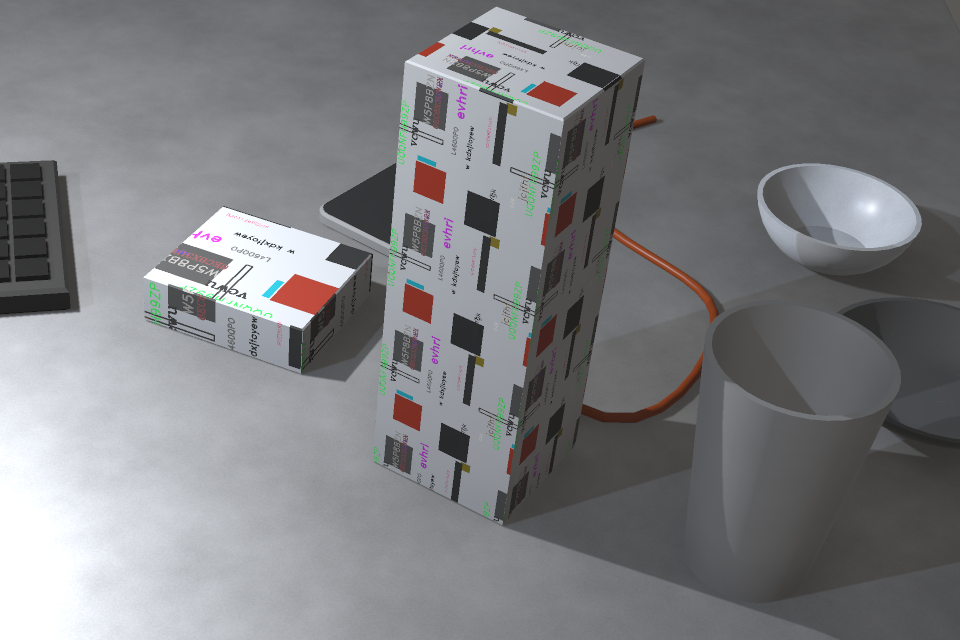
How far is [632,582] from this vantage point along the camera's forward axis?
2.159 ft

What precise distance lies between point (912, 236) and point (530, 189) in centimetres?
35.1

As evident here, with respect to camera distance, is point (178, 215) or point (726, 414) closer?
point (726, 414)

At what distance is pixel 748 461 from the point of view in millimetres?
605

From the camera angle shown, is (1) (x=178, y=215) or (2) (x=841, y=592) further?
(1) (x=178, y=215)

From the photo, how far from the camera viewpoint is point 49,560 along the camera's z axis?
634mm

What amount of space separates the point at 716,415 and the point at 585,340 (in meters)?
0.090

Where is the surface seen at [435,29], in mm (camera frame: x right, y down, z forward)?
(-32, -207, 1084)

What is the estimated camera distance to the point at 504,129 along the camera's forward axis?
0.575 metres

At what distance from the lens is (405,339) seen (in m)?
0.655

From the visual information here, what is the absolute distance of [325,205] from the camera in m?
0.864

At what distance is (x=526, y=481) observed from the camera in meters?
0.683

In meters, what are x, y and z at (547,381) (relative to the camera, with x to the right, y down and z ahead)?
(0.029, 0.026, 0.655)

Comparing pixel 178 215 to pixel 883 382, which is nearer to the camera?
pixel 883 382

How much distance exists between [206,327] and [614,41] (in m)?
0.460

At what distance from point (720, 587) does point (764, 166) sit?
0.388 m

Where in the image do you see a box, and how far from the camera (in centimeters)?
(258,288), 75.9 centimeters

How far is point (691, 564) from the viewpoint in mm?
667
